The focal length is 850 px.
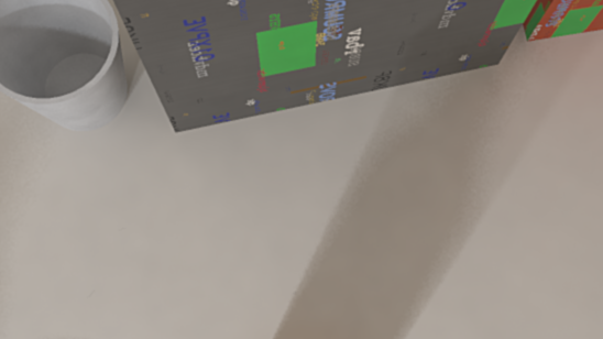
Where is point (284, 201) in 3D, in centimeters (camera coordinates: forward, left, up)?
(50.7, 1.0, -1.9)

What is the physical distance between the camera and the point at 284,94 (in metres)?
0.495

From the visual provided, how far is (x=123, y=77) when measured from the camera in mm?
495

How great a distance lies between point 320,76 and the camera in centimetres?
48.1

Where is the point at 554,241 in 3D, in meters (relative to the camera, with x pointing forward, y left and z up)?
(0.500, -0.151, -0.043)

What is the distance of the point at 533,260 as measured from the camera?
0.497 m

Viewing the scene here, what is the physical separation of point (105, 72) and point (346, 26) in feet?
0.414

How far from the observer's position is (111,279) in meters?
0.494

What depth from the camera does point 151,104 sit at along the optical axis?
52.3cm

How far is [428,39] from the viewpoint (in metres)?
0.463

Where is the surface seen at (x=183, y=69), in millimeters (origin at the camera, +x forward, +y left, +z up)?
(430, 59, 50)

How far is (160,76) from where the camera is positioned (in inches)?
16.97

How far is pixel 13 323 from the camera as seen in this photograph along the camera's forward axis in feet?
1.601
